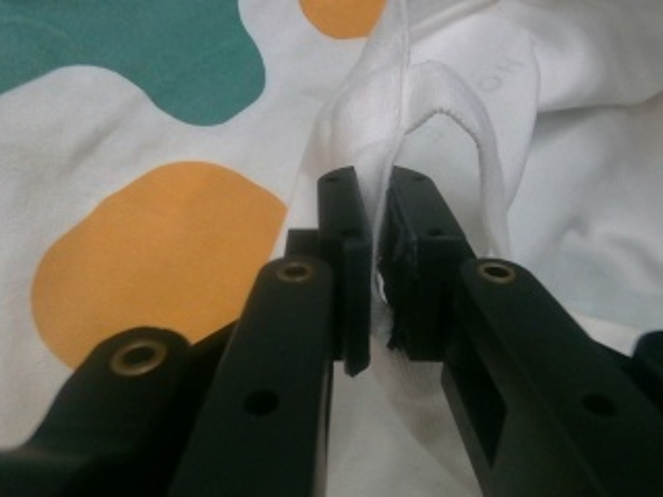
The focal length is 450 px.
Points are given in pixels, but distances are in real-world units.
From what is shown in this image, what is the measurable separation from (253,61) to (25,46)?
0.280 ft

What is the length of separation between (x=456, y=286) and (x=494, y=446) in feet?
0.087

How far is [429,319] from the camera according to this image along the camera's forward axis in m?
0.088

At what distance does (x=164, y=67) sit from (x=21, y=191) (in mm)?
74

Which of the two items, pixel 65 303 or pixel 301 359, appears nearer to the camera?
pixel 301 359

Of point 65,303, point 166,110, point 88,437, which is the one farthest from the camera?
point 166,110

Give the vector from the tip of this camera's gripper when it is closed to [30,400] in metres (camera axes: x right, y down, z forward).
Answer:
(-0.094, 0.049, 0.023)

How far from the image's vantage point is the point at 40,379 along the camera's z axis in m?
0.135

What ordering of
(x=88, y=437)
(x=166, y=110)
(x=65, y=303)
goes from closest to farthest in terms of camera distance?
(x=88, y=437)
(x=65, y=303)
(x=166, y=110)

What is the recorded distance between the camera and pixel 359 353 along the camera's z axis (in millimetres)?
93

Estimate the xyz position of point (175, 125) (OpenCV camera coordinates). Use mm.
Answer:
(-62, -49, 179)

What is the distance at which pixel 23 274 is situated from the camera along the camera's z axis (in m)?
0.139

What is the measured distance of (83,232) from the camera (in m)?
0.151

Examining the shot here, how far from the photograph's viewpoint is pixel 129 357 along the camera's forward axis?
0.064 metres

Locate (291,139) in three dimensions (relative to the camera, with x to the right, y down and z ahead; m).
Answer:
(-0.017, -0.046, 0.192)

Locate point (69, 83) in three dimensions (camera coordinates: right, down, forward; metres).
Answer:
(-0.094, -0.059, 0.163)

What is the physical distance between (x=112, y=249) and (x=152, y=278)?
16 millimetres

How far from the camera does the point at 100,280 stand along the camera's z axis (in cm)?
15.0

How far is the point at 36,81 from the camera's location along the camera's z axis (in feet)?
0.515

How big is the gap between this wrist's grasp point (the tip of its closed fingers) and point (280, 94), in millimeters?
117

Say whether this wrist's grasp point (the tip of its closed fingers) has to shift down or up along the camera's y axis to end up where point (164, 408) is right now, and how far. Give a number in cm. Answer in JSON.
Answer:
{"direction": "down", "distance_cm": 2.4}

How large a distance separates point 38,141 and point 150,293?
64 mm

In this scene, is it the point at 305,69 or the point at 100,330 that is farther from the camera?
the point at 305,69

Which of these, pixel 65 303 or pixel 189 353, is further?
pixel 65 303

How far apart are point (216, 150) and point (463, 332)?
13.5cm

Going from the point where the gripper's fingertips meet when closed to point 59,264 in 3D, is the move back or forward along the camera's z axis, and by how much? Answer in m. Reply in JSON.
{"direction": "forward", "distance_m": 0.038}

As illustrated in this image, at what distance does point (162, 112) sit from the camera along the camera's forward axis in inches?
7.04
